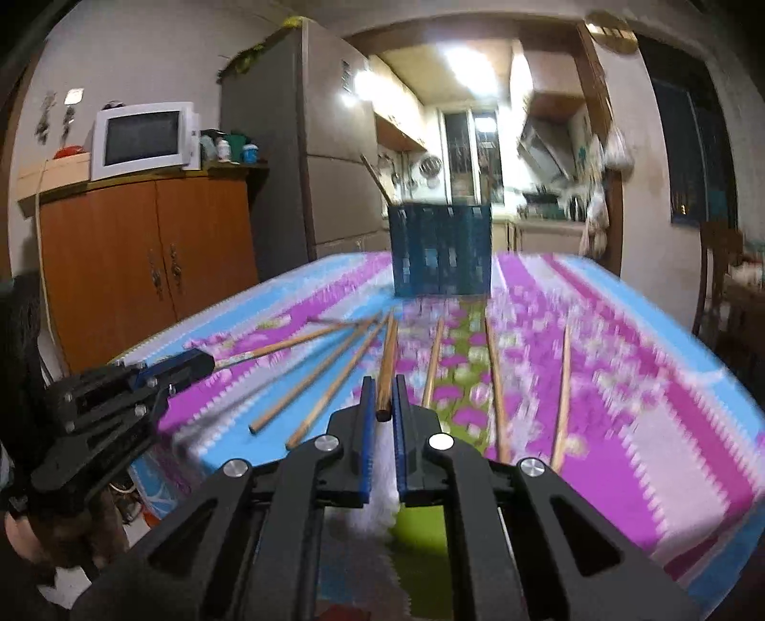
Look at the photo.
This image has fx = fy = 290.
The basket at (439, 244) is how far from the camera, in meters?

That's 0.387 m.

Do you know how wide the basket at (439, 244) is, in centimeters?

It measures about 14.2 cm.

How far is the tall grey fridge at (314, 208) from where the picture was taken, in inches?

Approximately 39.6 in.

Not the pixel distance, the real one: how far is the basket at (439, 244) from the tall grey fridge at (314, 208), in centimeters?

That's roughly 76.4 cm.

